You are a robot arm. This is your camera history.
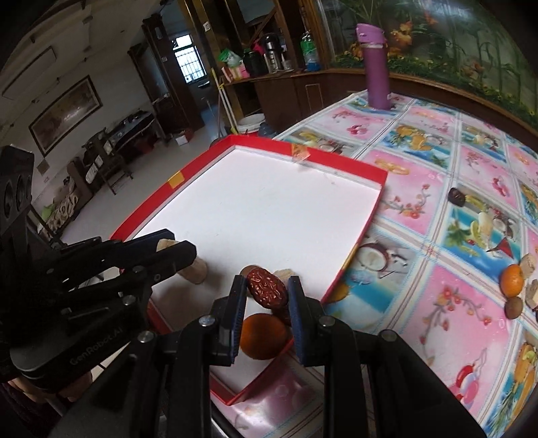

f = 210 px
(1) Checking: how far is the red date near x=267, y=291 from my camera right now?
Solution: 4.6 inches.
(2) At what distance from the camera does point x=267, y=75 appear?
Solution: 51.3 inches.
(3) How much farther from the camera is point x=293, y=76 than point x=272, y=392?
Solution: 39.8 inches.
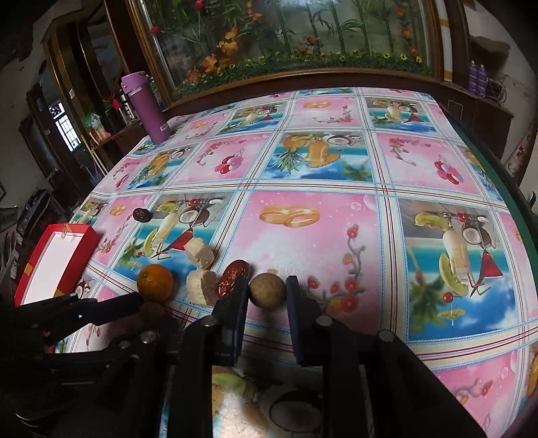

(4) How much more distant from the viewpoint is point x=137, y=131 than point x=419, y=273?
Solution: 42.5 inches.
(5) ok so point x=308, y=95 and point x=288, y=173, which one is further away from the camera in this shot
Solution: Point x=308, y=95.
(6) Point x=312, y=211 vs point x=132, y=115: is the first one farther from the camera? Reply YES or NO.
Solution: NO.
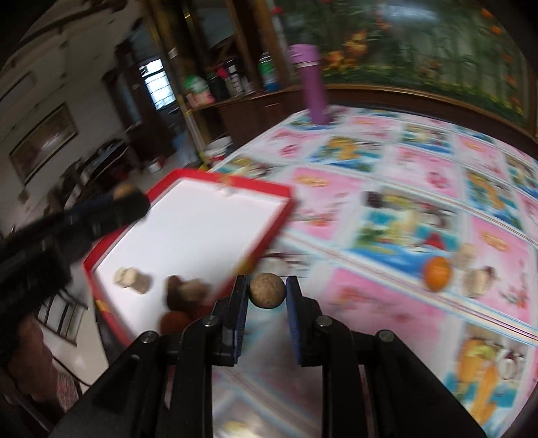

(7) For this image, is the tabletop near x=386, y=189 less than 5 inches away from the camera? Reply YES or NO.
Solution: NO.
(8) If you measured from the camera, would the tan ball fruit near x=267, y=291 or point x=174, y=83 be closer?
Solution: The tan ball fruit near x=267, y=291.
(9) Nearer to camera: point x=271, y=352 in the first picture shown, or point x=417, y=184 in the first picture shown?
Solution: Point x=271, y=352 in the first picture shown.
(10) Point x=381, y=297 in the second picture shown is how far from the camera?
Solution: 4.6 inches.
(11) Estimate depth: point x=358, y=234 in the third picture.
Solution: 8.3 inches.
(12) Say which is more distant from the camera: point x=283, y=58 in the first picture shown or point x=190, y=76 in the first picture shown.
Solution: Point x=190, y=76 in the first picture shown.
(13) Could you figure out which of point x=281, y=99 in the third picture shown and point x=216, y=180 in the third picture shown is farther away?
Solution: Point x=281, y=99 in the third picture shown.
